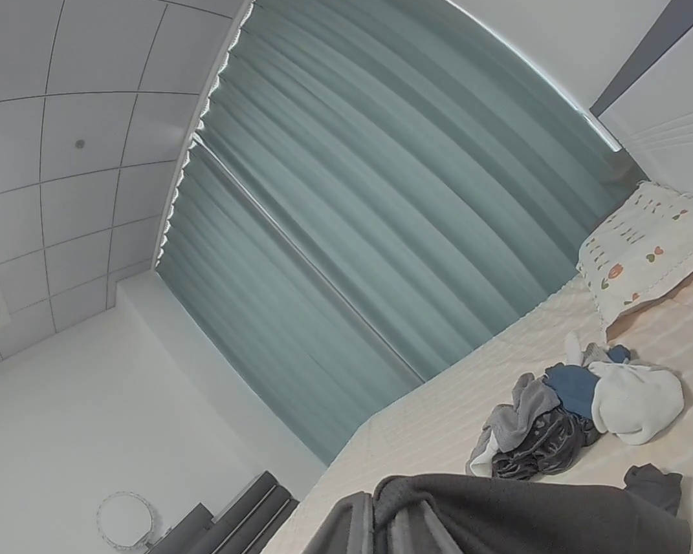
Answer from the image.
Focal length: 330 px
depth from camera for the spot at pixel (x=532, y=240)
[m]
Around 1.56 m.
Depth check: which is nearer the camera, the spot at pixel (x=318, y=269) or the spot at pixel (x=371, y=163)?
The spot at pixel (x=371, y=163).
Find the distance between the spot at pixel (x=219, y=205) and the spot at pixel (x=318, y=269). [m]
Around 1.03 m.
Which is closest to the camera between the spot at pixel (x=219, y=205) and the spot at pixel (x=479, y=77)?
The spot at pixel (x=479, y=77).
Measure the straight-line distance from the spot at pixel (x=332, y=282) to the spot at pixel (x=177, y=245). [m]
Around 1.80 m.
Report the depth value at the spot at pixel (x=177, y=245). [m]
Around 3.12 m.
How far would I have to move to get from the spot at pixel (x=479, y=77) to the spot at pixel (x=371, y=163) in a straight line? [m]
Around 0.74 m.
